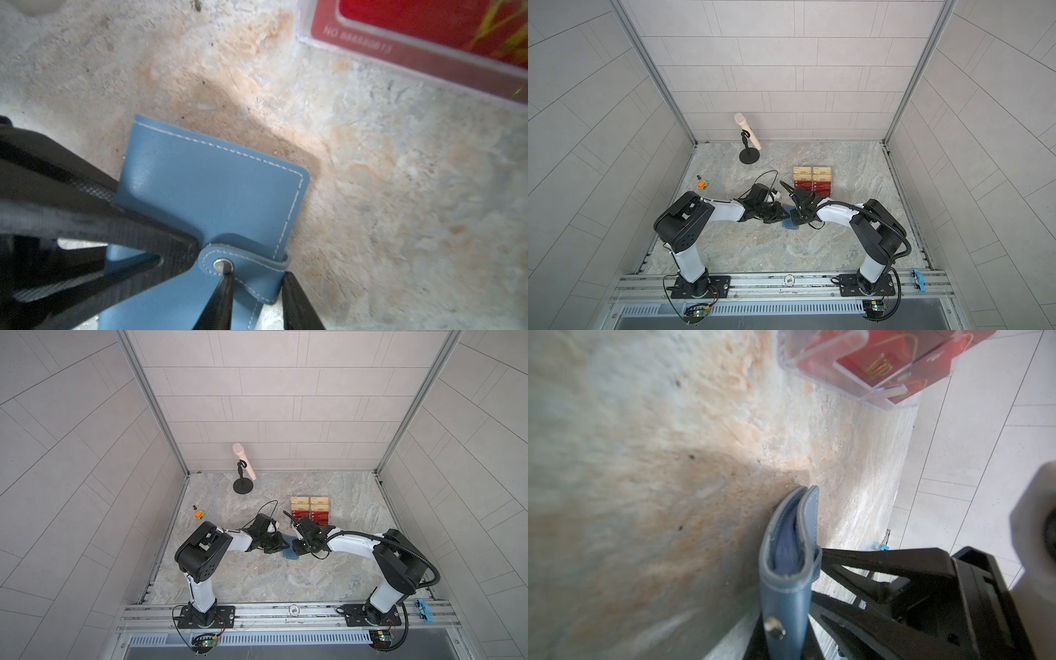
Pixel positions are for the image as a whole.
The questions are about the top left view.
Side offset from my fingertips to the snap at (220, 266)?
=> 0.6 in to the left.
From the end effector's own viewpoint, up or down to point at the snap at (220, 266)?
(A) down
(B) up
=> B
